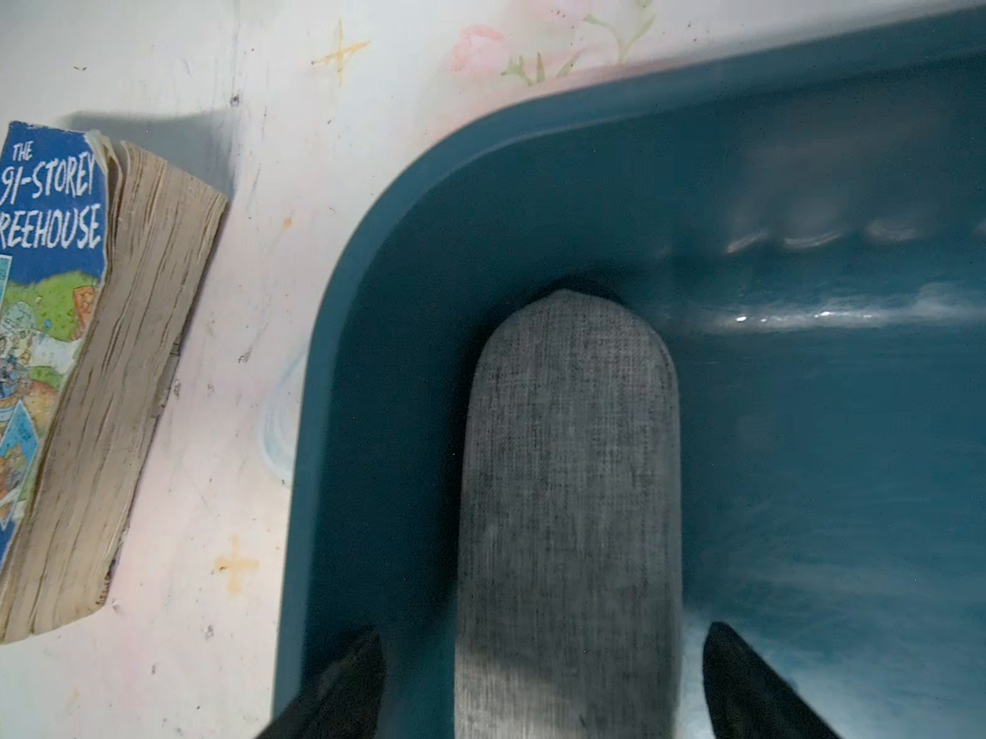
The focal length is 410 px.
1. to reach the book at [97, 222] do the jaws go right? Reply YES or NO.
NO
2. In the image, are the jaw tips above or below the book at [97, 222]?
below
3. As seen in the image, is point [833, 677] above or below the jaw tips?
below
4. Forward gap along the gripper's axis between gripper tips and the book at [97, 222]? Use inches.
approx. 4.5 inches
